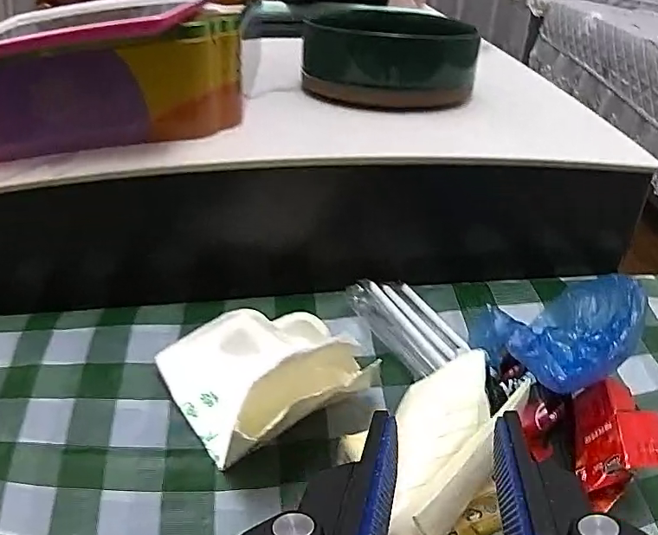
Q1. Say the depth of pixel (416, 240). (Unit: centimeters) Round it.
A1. 34

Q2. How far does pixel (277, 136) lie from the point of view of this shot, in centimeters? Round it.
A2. 34

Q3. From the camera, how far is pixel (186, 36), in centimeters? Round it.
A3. 30

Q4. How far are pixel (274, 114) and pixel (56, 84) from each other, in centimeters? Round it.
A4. 16

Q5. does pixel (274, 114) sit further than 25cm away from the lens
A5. Yes.

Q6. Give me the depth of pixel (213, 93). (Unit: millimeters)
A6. 326

